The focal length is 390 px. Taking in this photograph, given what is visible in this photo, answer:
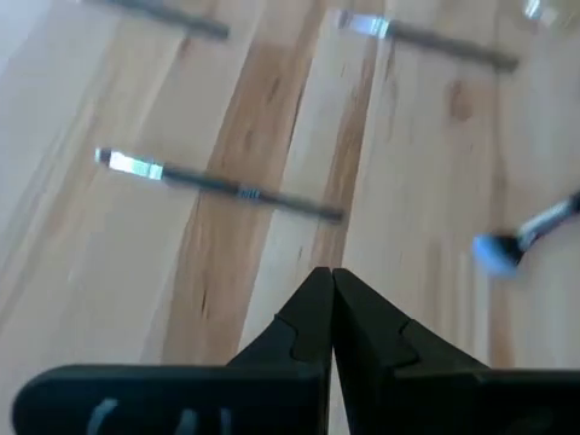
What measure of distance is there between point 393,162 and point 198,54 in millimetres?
146

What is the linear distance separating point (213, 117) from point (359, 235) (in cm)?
11.5

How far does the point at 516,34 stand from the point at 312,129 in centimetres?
20.0

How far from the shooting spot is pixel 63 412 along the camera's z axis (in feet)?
0.116

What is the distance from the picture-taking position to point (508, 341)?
210 mm

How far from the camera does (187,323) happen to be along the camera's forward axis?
0.196m

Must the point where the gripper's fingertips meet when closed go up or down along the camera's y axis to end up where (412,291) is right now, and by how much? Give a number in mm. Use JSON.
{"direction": "down", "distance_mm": 21}

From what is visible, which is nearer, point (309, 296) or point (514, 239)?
point (309, 296)

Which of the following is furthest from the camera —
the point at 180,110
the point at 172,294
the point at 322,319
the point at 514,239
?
the point at 180,110

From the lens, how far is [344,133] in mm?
251

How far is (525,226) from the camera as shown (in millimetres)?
233

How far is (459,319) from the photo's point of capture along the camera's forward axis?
0.212m

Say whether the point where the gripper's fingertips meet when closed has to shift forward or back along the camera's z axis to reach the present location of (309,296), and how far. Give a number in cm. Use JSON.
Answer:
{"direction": "back", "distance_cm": 2.5}

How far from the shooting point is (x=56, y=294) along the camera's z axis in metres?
0.194

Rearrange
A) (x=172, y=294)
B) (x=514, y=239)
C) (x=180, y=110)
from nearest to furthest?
(x=172, y=294) → (x=514, y=239) → (x=180, y=110)

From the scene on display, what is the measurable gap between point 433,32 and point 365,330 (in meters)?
0.296

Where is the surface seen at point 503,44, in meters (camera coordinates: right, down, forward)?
(0.168, -0.136, 0.302)

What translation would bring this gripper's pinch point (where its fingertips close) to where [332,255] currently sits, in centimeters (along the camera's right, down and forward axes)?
(1.1, 0.1, 10.9)

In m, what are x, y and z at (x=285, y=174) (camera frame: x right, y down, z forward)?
(-0.002, -0.025, 0.235)

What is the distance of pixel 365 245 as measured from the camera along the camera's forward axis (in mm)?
223

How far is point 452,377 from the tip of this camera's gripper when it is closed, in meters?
0.067

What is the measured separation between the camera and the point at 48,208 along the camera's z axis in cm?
21.0

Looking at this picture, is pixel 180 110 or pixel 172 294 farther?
pixel 180 110

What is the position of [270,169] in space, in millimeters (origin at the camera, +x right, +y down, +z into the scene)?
(-12, -28, 235)

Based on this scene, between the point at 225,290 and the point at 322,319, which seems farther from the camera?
the point at 225,290

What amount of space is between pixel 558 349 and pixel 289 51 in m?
0.250

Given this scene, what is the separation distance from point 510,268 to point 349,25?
20.2 cm
